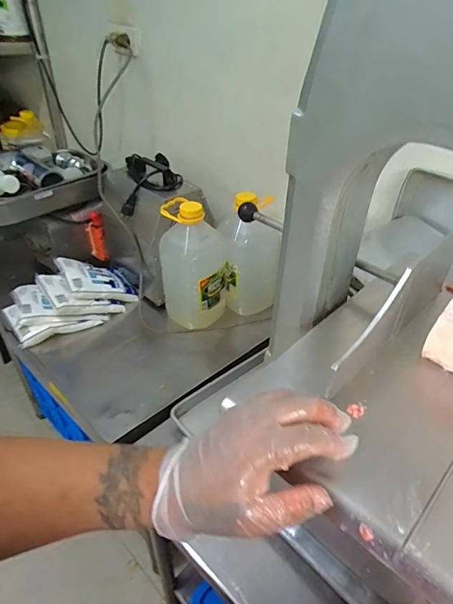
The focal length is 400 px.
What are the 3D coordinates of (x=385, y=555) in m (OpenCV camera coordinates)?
(0.119, 0.190, 0.285)

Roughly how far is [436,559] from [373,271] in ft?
1.143

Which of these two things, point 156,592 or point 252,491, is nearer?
point 252,491

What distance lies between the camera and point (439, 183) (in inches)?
27.79

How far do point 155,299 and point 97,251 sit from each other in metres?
0.221

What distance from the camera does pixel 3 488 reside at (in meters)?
0.315

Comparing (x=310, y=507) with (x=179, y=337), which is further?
(x=179, y=337)

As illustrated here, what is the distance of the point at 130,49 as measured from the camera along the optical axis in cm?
125.8

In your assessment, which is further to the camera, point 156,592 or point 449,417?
point 156,592

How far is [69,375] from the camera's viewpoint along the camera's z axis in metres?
1.096

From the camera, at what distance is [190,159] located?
1299mm

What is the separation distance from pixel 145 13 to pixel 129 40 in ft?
0.301

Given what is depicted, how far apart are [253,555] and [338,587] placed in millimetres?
132

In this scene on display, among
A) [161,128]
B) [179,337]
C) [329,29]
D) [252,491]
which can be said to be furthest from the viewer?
[161,128]

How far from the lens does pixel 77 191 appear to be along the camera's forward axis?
3.545 ft

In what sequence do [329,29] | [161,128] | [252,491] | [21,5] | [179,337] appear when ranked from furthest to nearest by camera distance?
[21,5] → [161,128] → [179,337] → [329,29] → [252,491]

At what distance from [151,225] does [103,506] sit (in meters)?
0.829

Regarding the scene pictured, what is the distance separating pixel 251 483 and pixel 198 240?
27.69 inches

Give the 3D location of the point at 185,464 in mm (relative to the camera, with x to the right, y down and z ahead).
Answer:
(-30, 126, 308)

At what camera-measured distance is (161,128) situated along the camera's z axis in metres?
1.222

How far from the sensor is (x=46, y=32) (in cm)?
168.7

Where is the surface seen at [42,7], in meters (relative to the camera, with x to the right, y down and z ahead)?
(-0.703, -1.132, 1.660)

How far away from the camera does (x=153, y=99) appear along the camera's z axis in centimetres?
118.2
